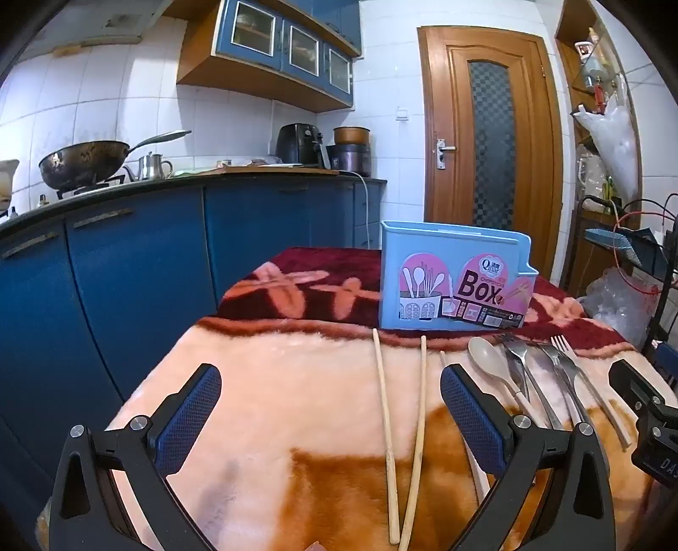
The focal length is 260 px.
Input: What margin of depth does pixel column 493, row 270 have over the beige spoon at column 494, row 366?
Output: 49 mm.
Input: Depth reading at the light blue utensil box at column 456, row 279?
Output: 240 mm.
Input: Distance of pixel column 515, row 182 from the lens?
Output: 1110 mm.
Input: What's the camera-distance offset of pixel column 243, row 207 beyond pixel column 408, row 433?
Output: 580 mm.
